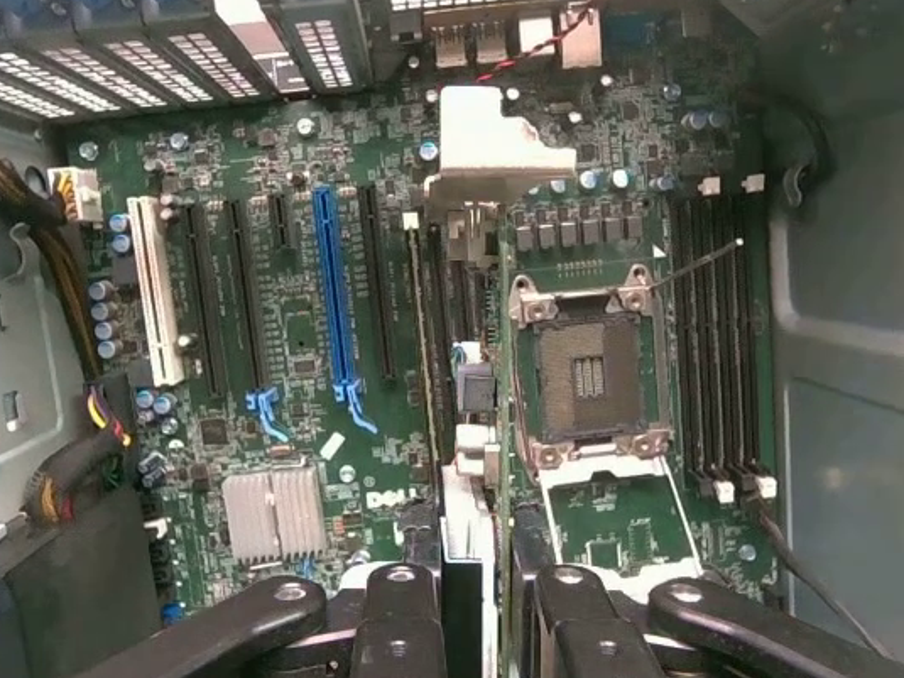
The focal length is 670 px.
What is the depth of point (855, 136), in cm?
25.5
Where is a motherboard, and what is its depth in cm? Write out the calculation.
Position in the image: (330, 344)
Endpoints: (104, 358), (767, 303)
Span in the image = √((767 − 104)² + (358 − 303)²) = 665 px
Real span ≈ 31.7 cm
Depth = focal length × real span / span in the image = 670 × 31.7 / 665 = 31.9 cm
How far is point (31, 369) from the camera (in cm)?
27.2
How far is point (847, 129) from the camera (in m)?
0.258
